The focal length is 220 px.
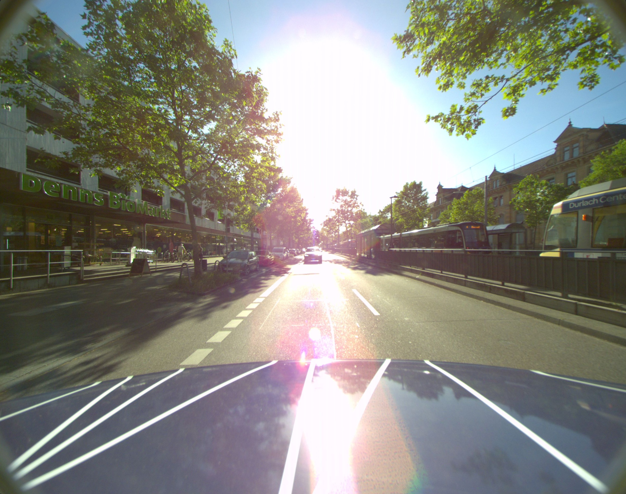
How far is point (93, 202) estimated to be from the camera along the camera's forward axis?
404 inches

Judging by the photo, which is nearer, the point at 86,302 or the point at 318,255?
the point at 86,302

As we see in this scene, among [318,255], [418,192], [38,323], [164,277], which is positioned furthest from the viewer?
[418,192]

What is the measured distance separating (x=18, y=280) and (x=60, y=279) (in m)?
1.00

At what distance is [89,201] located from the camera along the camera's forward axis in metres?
10.0

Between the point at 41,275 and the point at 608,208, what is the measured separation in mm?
20826

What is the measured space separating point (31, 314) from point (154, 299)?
2548 mm

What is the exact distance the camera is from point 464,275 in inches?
287

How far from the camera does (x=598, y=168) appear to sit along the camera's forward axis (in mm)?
24597

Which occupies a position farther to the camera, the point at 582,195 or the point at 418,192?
the point at 418,192

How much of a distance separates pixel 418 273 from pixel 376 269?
516 cm

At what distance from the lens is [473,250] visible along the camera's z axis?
1700 cm

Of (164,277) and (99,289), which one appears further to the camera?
(164,277)

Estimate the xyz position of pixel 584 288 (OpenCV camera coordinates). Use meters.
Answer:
(4.98, 0.72, 4.05)

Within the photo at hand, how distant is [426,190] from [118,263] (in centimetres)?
4017

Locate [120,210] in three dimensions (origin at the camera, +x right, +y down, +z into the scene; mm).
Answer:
(-10187, -2029, 11559)

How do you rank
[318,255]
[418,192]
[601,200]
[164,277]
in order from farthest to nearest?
[418,192] → [318,255] → [164,277] → [601,200]

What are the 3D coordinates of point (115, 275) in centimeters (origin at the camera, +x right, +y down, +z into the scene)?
(-1031, 137, 1139)

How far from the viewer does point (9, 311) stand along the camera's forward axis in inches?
226

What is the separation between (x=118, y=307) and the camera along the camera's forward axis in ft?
20.6

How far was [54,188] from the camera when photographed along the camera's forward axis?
864cm

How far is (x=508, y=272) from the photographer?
5.63 metres

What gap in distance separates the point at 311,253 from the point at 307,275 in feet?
32.8
